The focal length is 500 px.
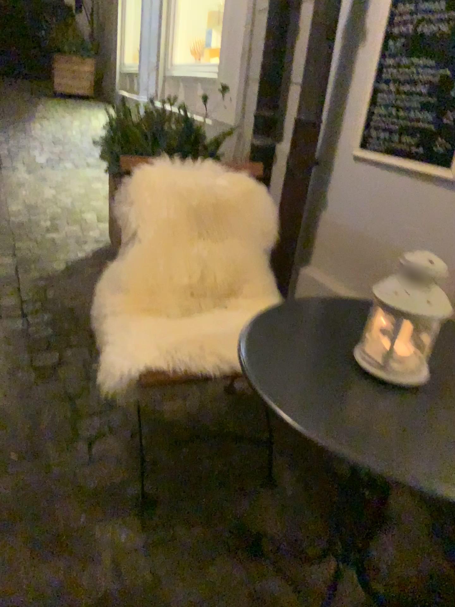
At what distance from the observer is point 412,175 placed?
1.68 metres

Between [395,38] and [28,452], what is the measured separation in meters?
1.79

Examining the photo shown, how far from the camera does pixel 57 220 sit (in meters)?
3.15

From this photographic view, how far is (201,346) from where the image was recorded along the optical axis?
50.6 inches

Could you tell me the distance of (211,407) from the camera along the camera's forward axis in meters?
1.77

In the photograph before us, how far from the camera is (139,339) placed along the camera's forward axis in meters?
1.27

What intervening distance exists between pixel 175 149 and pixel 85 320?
2.99 ft

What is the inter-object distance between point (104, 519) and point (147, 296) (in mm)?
627

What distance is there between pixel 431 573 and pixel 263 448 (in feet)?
1.96

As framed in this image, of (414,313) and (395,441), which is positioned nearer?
(395,441)

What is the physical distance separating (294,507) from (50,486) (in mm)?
707

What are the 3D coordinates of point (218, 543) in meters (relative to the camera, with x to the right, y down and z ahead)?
(-0.02, 0.66, 1.36)

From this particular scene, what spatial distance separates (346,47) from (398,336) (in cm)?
147

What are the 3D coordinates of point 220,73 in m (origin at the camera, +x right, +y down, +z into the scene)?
(-0.04, -1.35, 3.04)

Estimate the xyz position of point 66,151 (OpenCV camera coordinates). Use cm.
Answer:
(-143, -129, 449)

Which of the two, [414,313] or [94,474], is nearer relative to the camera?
[414,313]

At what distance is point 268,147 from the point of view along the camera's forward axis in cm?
234

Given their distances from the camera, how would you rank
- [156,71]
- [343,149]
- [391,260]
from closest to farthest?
1. [391,260]
2. [343,149]
3. [156,71]

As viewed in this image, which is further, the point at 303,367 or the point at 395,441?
the point at 303,367

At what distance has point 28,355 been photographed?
6.47 feet

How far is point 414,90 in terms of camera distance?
1.63 metres

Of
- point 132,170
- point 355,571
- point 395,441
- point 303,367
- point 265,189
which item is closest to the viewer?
point 395,441

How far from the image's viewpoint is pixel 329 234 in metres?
2.08
